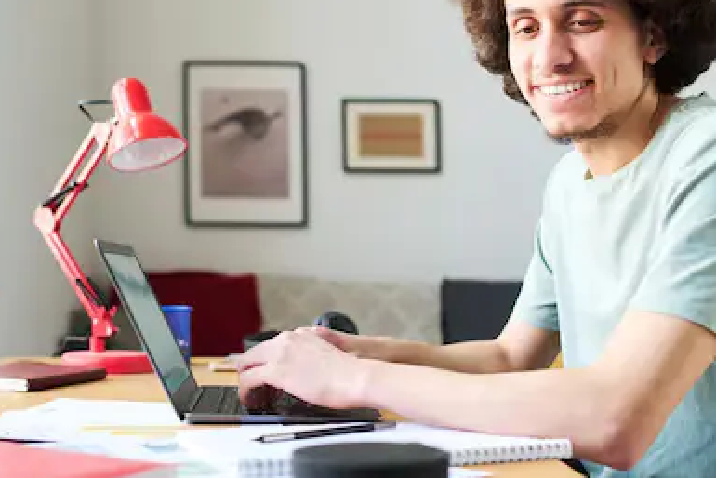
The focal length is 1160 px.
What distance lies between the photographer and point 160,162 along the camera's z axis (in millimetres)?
1971

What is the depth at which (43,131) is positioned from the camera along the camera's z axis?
371 cm

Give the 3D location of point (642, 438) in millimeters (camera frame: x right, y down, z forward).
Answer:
(265, 185, 1092)

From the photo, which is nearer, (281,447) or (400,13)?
(281,447)

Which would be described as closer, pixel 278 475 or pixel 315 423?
pixel 278 475

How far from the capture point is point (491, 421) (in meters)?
1.11

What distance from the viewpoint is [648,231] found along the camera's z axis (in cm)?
140

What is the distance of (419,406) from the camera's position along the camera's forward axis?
1151 mm

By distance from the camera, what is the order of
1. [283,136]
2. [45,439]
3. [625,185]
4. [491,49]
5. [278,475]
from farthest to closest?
[283,136]
[491,49]
[625,185]
[45,439]
[278,475]

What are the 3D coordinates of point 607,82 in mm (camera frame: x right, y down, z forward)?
(310, -194, 1441)

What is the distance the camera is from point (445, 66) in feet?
15.5

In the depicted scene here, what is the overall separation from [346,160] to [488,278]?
0.74m

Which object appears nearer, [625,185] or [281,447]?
[281,447]

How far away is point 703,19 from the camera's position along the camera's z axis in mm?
1550

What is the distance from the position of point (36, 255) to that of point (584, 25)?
2.57m

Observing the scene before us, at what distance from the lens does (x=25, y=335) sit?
11.5ft

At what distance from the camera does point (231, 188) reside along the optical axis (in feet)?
15.3

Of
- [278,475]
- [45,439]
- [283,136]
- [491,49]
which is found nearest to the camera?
[278,475]

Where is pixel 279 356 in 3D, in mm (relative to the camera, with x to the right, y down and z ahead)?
(-86, 128, 1282)

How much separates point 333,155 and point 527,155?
31.1 inches

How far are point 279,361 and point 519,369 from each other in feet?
1.93

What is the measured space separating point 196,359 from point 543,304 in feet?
2.45

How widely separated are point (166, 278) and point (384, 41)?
1294mm
